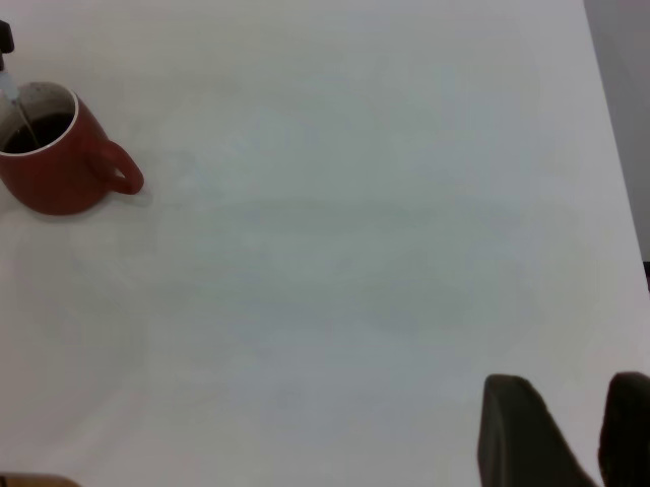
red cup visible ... Yep.
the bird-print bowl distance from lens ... Not in frame.
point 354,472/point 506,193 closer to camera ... Point 354,472.
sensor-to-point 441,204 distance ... 57.1 centimeters.
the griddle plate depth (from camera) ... Can't see any griddle plate.
